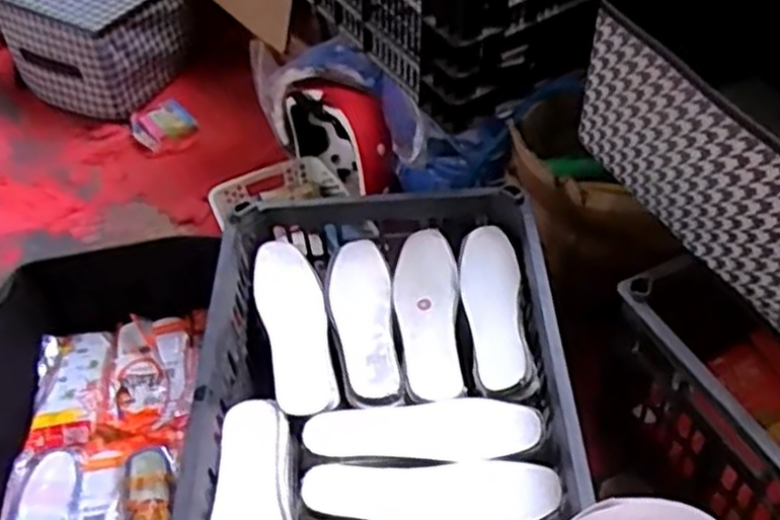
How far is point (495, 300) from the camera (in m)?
0.837
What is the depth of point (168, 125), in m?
1.439
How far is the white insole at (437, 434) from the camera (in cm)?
75.1
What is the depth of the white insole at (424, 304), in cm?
85.2
